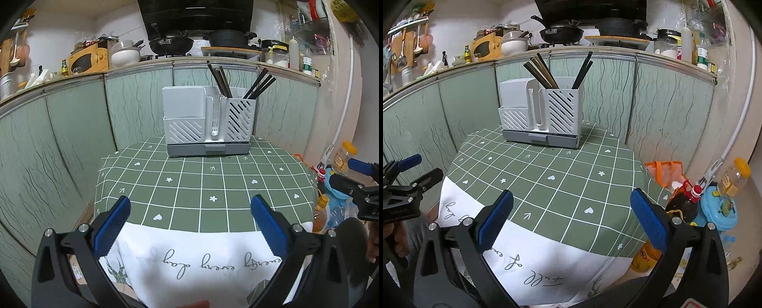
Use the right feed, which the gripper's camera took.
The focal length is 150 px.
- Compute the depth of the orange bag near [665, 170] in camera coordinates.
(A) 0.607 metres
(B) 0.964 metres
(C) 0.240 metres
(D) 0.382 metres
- (A) 0.607 metres
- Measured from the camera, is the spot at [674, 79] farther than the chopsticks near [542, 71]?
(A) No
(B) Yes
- (B) Yes
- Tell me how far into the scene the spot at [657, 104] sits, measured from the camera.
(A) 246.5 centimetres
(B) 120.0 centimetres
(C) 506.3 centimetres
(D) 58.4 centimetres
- (D) 58.4 centimetres
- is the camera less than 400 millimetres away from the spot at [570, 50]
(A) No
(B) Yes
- (A) No
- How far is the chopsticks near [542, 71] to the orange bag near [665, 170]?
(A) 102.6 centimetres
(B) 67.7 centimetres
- (B) 67.7 centimetres
